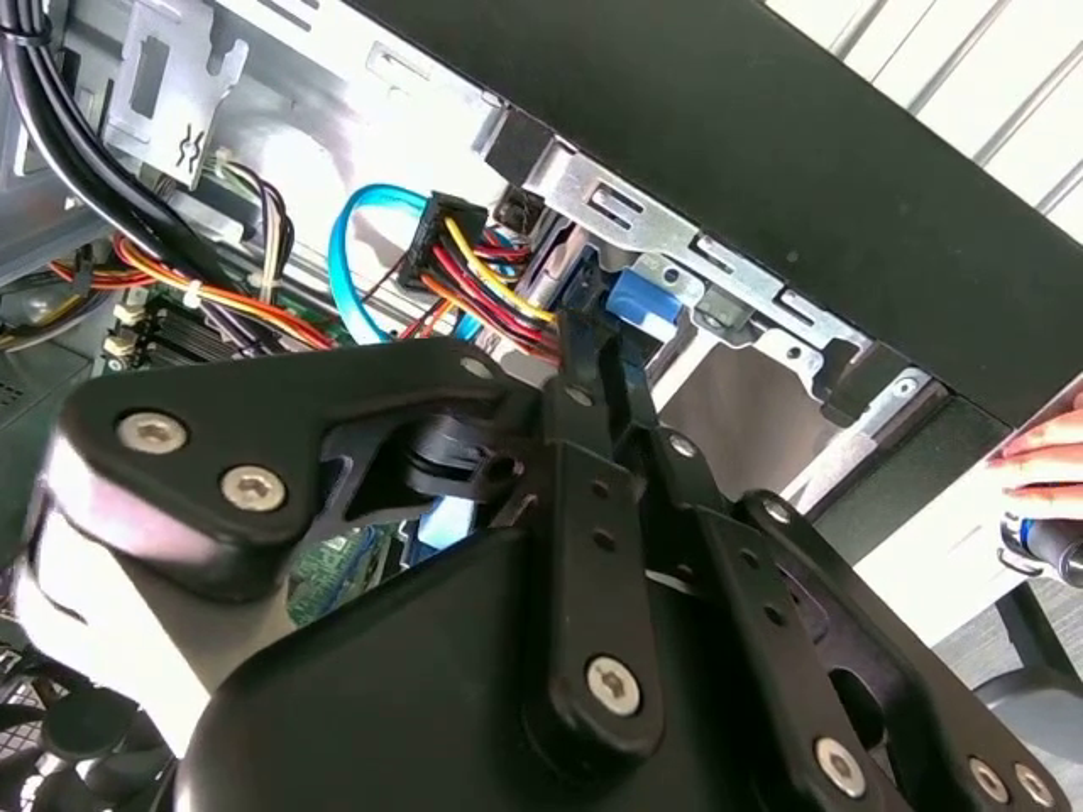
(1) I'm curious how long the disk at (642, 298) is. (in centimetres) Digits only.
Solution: 1.7
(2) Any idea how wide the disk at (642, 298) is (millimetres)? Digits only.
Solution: 11
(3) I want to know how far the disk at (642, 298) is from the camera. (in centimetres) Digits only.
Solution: 15.1
